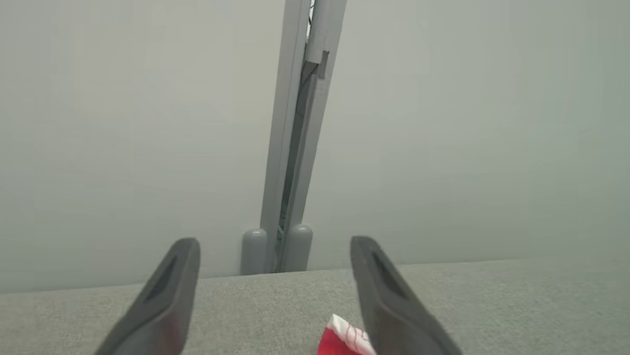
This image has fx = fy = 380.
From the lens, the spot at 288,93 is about 0.503 metres away.
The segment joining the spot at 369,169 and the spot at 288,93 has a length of 0.178 metres.
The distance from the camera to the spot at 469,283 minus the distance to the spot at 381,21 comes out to -0.153 metres.
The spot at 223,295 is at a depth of 0.276 metres.
